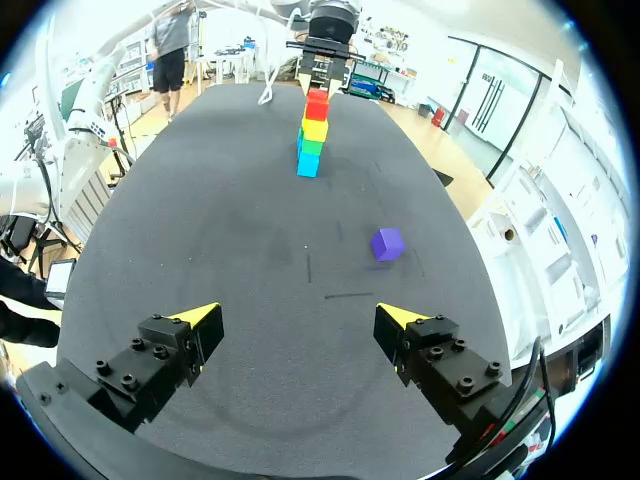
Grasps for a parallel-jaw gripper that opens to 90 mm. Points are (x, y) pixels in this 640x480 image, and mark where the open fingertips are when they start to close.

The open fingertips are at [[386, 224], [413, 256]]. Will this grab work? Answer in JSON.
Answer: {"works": false, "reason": "slips"}

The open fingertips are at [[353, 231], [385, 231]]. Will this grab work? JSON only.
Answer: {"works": false, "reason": "slips"}

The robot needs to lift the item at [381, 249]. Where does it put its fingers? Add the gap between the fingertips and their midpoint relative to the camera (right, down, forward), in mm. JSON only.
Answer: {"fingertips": [[359, 244], [409, 248]], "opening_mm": 76, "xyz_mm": [103, 17, 260]}

